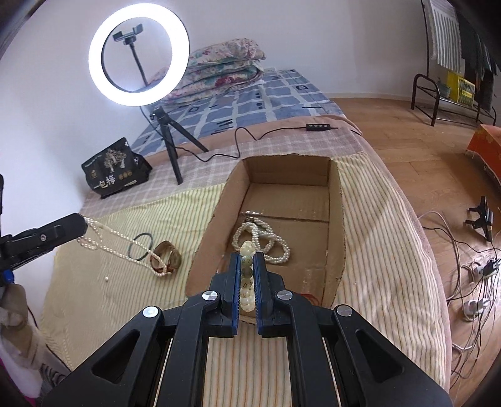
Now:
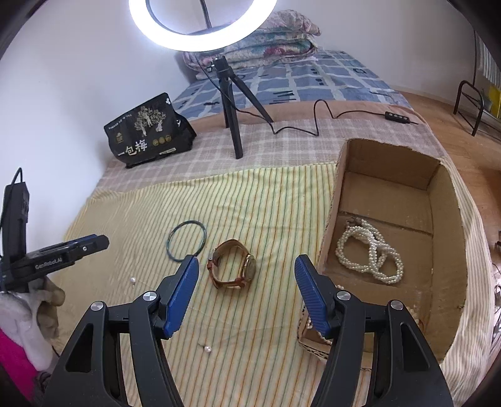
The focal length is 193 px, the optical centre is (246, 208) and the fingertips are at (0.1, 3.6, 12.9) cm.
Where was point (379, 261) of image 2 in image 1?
[266, 247]
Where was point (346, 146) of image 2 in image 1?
[242, 165]
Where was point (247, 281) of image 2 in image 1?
[175, 268]
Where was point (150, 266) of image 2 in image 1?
[118, 268]
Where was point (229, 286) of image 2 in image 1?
[162, 272]
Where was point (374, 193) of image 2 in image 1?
[272, 196]
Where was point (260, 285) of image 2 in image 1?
[183, 270]
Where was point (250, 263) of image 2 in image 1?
[175, 256]
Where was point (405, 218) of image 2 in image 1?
[298, 212]
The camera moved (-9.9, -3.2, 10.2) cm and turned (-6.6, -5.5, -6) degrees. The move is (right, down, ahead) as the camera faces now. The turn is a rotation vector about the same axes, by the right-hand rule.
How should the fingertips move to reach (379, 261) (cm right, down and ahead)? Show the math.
Match in image 1: (266, 247)
Lens distortion: too large to triangulate
Estimated depth ≈ 17.5 cm
Right of the camera ≈ 15.1 cm
Down from the camera ≈ 6.1 cm
From the fingertips = (right, down, depth) - fingertips = (15.1, 6.1, 17.5) - (0.1, 3.6, 12.9) = (15.0, 2.5, 4.6) cm
Is that point where the fingertips would close? no
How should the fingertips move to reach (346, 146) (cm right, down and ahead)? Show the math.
Match in image 1: (242, 165)
Lens distortion: too large to triangulate
Estimated depth ≈ 22.7 cm
Right of the camera ≈ 13.6 cm
Down from the camera ≈ -8.4 cm
From the fingertips = (right, down, depth) - fingertips = (13.6, -8.4, 22.7) - (0.1, 3.6, 12.9) = (13.5, -12.0, 9.8) cm
Is that point where the fingertips would close? no
